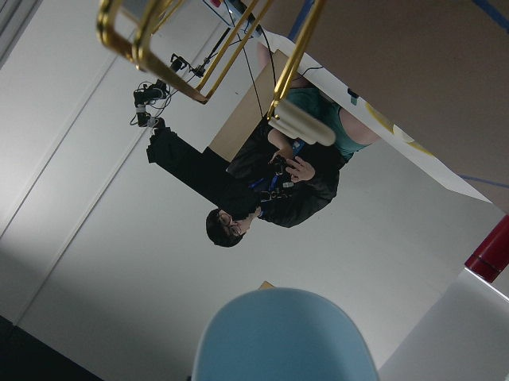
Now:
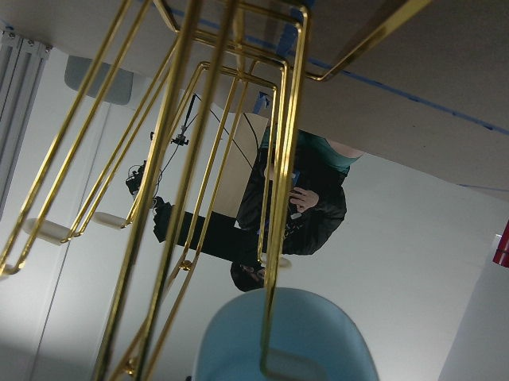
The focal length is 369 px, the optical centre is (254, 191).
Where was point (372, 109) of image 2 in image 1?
[420, 25]
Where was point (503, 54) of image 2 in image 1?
out of view
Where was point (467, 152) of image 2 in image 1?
[492, 110]
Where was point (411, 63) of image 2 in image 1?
out of view
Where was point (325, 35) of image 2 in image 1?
out of view
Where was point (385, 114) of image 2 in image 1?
[430, 36]
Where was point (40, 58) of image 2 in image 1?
out of view
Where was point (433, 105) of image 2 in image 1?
[490, 15]
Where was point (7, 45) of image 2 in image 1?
out of view
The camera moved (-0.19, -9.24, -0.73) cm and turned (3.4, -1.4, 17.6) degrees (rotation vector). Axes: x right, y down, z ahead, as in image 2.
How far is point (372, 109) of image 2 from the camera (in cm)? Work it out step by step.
Same point in image 1: (420, 25)
Lens distortion: small
Corrected for the turn = (420, 25) rotated by (-3.4, 1.4, -17.6) degrees = (372, 6)
Disparity in y = 6 - 109 = -103 px
Pixels from centre = 6 - 191 = -185 px
Depth = (focal length * move down - pixels from centre * move ahead) / disparity = (369 * (-9.24) - (-185) * (-0.73)) / (-103) = (-3409.56 - 135.05) / (-103) = -3544.61 / (-103) = 34.4 cm
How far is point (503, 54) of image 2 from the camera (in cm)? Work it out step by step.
Same point in image 1: out of view, so can't triangulate
Depth by eye ≈ 16.5 cm
